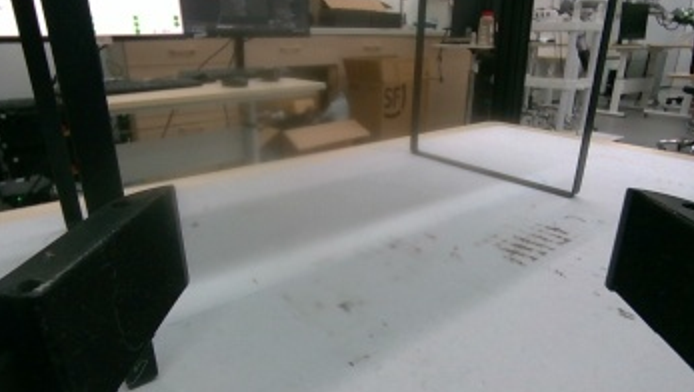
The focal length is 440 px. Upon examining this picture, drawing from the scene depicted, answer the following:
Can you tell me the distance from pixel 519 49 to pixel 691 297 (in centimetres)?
149.3

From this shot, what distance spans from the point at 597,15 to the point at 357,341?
2.835 metres

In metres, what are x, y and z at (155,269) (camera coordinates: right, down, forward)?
(-0.034, 0.013, 0.078)

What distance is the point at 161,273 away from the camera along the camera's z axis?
8.0 centimetres

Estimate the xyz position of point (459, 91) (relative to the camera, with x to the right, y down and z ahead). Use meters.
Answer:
(0.821, -0.770, 3.156)

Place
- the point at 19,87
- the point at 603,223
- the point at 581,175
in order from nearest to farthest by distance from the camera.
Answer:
the point at 603,223 → the point at 581,175 → the point at 19,87

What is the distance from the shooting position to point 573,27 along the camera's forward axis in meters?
2.384

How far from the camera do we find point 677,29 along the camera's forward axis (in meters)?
4.555

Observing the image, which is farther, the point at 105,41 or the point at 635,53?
the point at 635,53

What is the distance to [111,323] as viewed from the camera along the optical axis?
0.215 ft

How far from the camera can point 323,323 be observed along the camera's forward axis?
21.8 centimetres

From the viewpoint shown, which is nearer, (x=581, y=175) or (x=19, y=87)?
(x=581, y=175)

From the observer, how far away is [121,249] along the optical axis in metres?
0.069

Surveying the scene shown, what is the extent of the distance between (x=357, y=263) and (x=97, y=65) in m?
0.183

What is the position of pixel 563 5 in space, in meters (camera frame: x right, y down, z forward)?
(1.336, -1.181, 2.627)

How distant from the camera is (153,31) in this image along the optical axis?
57.65 inches

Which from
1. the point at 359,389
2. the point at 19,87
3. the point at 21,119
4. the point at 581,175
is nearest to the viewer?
the point at 359,389

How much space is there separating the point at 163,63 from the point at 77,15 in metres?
2.320

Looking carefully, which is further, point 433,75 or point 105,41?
point 433,75

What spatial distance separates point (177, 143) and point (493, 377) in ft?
5.544

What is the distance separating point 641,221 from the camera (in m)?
0.079

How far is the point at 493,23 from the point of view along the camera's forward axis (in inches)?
105.87

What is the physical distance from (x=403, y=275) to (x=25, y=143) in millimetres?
2534
